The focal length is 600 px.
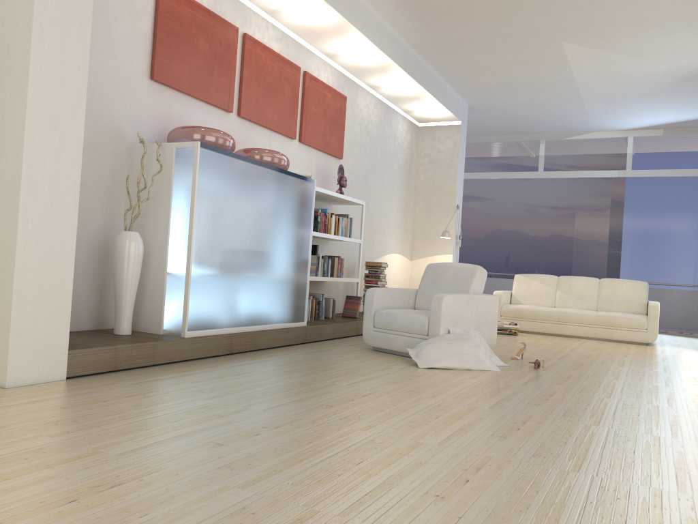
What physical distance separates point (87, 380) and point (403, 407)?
1.77 metres

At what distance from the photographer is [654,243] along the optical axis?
10.7 m

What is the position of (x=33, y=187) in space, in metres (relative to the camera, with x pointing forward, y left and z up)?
(3.14, 1.64, 0.38)

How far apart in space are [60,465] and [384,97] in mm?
7474

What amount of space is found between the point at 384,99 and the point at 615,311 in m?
4.45

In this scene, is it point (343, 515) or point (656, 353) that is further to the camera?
point (656, 353)

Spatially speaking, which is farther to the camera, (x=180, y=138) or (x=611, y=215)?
(x=611, y=215)

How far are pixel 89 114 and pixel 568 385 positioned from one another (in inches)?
154

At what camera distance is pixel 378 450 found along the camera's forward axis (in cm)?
242

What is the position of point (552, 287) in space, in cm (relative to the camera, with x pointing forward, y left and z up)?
(900, -303, -38)

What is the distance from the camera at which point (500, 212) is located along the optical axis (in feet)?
55.1

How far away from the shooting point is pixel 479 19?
669cm

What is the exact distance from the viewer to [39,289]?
320cm

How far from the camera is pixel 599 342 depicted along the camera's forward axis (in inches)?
312

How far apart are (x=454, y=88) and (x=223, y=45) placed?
15.3 ft

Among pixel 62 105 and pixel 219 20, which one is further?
pixel 219 20

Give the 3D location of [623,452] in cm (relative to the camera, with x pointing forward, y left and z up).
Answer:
(263, -119, -83)

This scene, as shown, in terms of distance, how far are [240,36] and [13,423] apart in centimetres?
431

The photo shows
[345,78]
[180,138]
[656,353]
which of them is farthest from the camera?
[345,78]

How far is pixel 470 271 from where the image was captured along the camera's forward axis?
558 centimetres

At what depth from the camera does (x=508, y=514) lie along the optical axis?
6.04 ft

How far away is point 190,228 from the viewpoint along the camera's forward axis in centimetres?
429

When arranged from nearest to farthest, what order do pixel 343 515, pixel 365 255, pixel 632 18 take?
pixel 343 515 → pixel 632 18 → pixel 365 255
